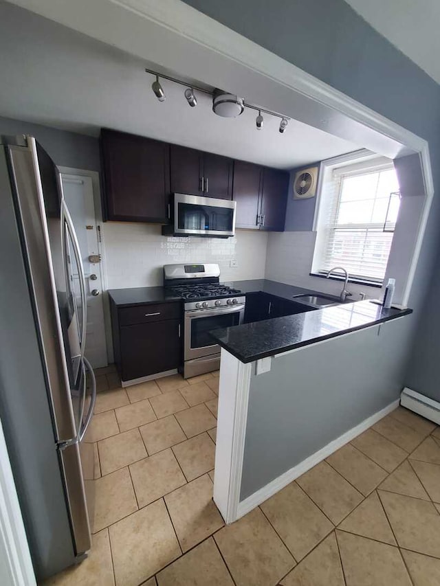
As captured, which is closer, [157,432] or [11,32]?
[11,32]

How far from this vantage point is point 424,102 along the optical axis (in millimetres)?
1410

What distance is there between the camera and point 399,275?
1838 mm

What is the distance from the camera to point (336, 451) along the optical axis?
172 centimetres

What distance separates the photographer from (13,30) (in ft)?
3.42

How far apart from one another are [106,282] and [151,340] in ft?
2.73

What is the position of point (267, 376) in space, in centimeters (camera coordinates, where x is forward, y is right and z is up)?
(114, 23, -41)

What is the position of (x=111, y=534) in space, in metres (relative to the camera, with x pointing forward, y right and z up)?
(1.21, -0.56, -1.25)

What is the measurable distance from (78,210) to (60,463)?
214cm

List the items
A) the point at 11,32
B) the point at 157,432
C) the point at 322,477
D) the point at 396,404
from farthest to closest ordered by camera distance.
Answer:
the point at 396,404 > the point at 157,432 > the point at 322,477 > the point at 11,32

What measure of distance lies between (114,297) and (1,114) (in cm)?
165

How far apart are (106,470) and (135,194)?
2.19 m

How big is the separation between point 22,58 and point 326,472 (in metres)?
3.00

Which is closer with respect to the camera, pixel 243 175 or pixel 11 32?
pixel 11 32

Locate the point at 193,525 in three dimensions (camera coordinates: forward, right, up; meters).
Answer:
(1.25, -0.14, -1.25)

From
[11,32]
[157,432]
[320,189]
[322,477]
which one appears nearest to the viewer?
[11,32]

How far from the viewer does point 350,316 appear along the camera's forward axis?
62.4 inches

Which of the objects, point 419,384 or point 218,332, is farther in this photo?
point 419,384

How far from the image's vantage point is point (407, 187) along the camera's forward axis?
5.59ft

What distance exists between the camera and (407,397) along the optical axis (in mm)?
2174

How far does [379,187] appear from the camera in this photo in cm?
234

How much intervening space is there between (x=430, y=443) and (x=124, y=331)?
2695 millimetres

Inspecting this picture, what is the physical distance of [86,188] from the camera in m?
2.29
